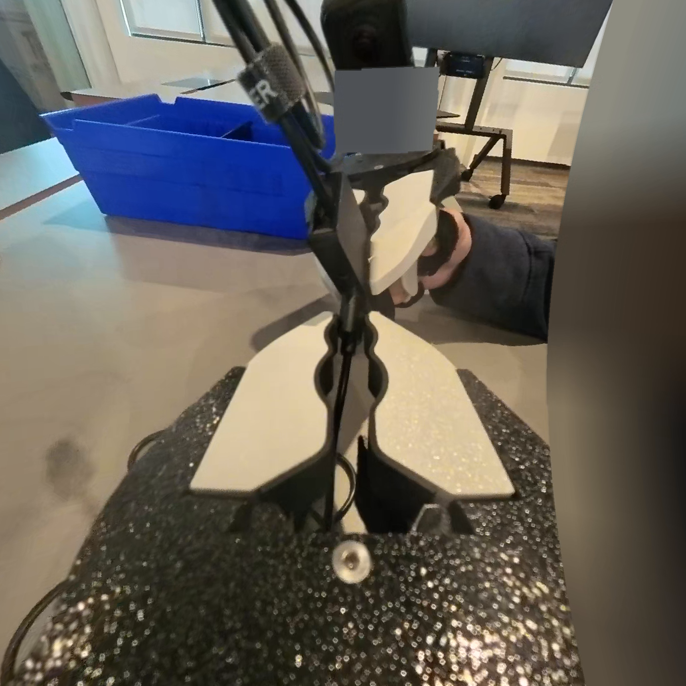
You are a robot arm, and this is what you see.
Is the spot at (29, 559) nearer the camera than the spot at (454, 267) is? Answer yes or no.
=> yes
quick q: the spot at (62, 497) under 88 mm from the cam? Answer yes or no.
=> no
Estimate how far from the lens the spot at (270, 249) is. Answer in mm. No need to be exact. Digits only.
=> 372
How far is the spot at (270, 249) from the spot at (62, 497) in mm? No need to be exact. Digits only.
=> 284
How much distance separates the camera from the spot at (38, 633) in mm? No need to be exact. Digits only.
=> 131
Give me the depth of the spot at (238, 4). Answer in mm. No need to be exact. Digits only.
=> 72
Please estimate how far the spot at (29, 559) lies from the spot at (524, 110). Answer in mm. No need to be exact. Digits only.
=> 4374
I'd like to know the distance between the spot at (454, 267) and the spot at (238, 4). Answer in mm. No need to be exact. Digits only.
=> 226
